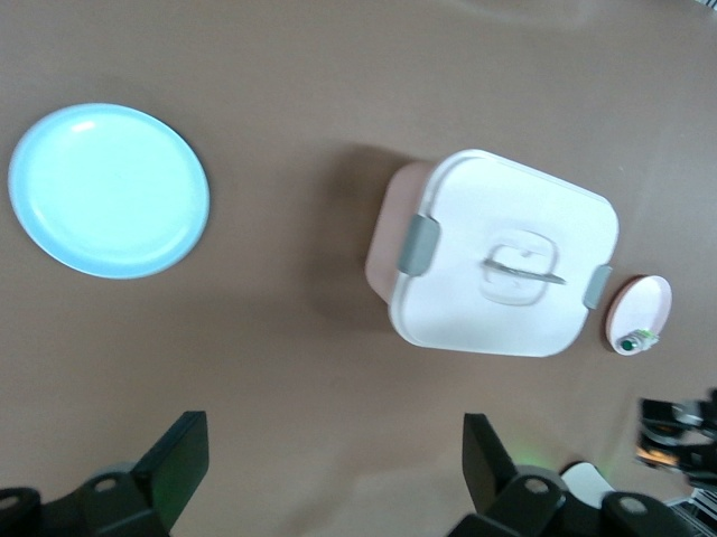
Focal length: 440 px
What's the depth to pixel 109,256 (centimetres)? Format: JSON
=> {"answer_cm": 49}
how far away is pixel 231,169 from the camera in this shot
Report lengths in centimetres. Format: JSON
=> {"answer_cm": 52}
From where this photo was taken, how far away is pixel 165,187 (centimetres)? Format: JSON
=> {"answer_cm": 49}
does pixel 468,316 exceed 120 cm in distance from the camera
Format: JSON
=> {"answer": false}
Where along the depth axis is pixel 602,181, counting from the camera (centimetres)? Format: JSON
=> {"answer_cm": 77}
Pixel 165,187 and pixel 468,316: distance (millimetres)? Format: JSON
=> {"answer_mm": 387}
